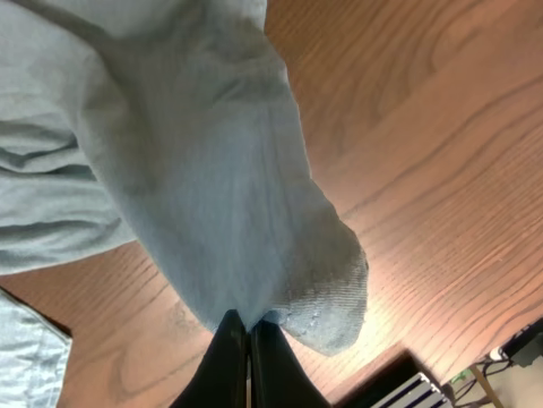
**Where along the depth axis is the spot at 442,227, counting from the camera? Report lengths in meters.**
It's 0.325 meters away.

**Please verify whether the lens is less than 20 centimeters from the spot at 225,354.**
Yes.

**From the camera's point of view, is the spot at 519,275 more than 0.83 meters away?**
No.

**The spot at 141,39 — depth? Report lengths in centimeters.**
That's 24.3 centimeters.

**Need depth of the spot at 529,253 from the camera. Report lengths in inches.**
Approximately 13.7 inches.

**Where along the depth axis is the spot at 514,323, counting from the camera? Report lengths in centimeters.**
It's 37.6 centimeters away.

